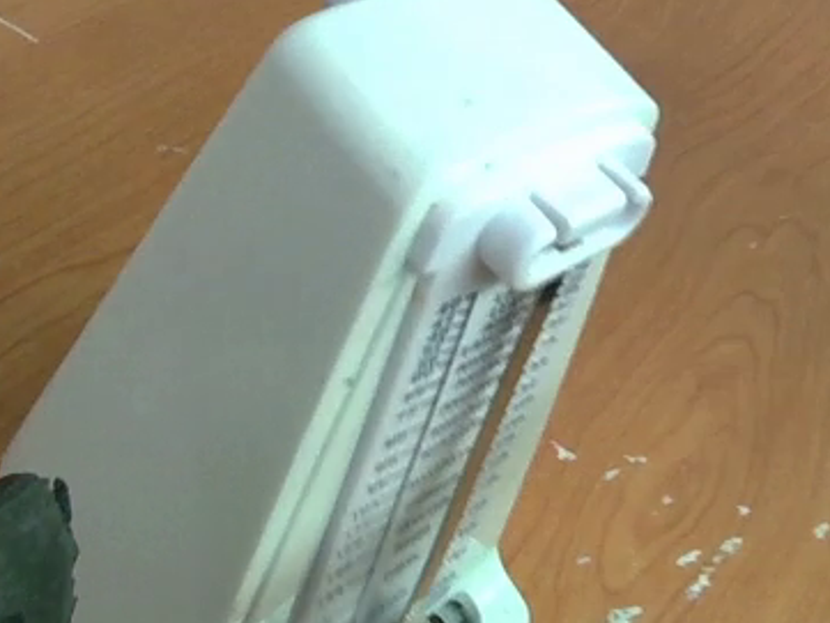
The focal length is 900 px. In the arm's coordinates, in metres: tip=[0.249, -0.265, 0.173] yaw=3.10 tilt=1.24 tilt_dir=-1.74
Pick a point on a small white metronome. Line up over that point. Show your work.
Small white metronome: at (350, 341)
Spot straight below the gripper: below the image
Offset right in the image ≈ -0.019 m
Offset up in the image ≈ 0.010 m
Image right, in the arm's axes = (cos(yaw), sin(yaw)) = (cos(3.10), sin(3.10)) = (-0.999, 0.042)
Image up, in the arm's axes = (-sin(yaw), cos(yaw)) = (-0.042, -0.999)
Move = offset right · image right + offset up · image up = -0.019 · (-0.999, 0.042) + 0.010 · (-0.042, -0.999) = (0.019, -0.011) m
New position = tip + move = (0.249, -0.265) + (0.019, -0.011) = (0.268, -0.276) m
Distance to move = √(0.019² + (-0.011)²) = 0.022 m
Lined up to begin with (within 0.02 m)? 0.022 ≥ 0.02, so no
